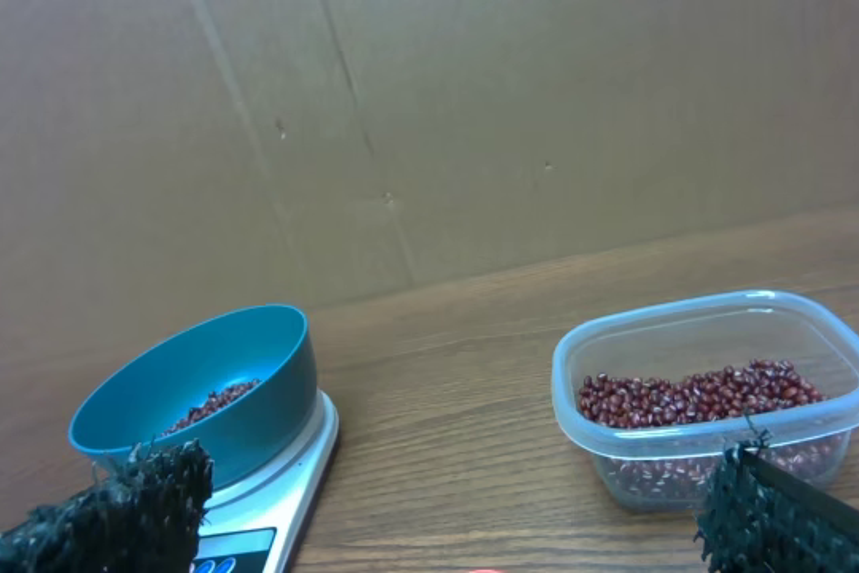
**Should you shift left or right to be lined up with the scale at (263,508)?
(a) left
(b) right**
a

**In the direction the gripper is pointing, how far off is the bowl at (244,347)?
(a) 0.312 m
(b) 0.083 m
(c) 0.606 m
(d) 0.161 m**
a

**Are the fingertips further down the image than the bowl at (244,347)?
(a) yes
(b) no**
a

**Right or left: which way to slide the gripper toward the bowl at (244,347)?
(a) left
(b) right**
a

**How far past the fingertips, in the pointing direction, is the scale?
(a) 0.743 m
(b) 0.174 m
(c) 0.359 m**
b

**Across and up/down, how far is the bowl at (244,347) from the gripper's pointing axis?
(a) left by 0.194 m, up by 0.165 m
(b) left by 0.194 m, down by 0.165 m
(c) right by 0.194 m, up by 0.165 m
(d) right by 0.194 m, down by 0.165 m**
b

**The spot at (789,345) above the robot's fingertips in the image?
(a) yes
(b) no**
a

